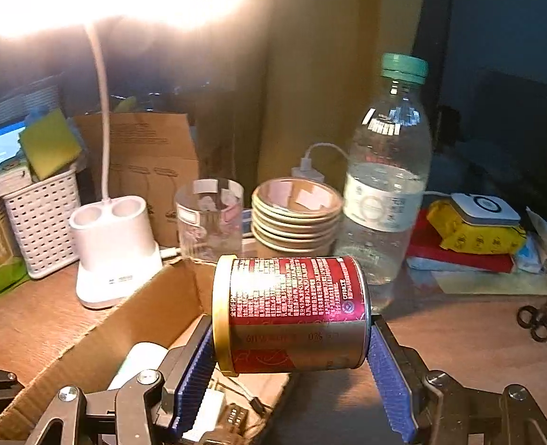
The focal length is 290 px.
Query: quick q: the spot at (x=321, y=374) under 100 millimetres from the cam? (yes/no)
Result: No.
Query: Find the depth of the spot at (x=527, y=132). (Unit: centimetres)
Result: Roughly 38.2 centimetres.
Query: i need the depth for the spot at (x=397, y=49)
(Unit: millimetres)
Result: Roughly 281 millimetres.
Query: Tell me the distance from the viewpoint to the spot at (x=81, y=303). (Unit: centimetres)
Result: Roughly 25.3 centimetres.
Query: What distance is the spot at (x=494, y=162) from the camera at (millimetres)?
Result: Roughly 417 millimetres.
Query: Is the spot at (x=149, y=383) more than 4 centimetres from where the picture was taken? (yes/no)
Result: Yes.
